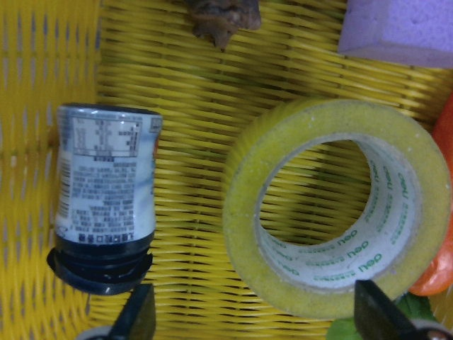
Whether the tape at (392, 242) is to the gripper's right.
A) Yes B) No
A) Yes
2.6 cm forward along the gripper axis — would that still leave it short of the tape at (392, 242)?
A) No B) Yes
A) No
